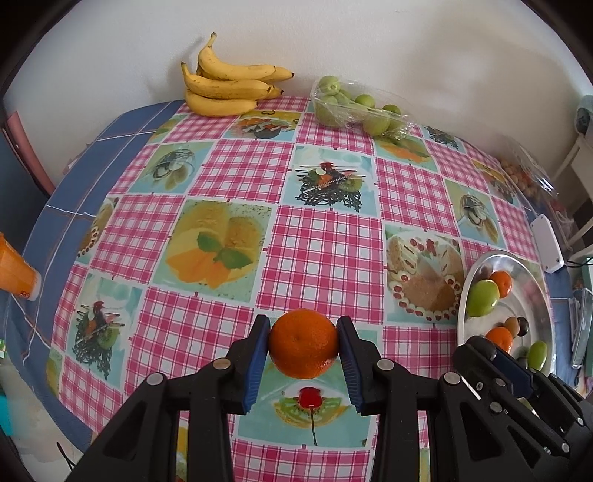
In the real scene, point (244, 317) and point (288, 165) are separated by 20.5 cm, point to point.
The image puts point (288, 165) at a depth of 29.0 cm.
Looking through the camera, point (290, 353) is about 10.1 cm away.
